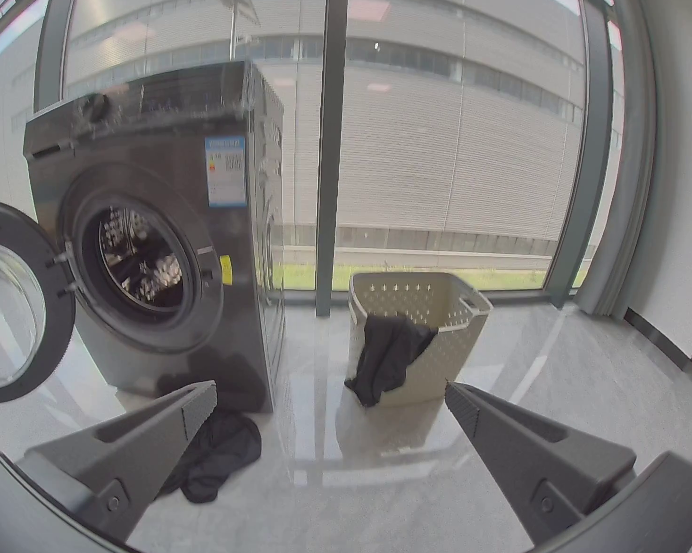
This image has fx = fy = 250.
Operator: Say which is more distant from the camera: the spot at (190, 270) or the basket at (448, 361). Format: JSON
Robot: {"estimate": "basket at (448, 361)"}
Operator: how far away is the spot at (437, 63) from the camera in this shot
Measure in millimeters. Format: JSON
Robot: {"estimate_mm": 769}
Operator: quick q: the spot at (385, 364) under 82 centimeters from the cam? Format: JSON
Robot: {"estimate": true}
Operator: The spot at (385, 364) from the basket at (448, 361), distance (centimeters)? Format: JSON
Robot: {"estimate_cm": 25.8}
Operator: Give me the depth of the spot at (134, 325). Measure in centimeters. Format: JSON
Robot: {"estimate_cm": 46.7}
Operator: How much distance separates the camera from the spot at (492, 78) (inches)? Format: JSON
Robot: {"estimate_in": 32.0}
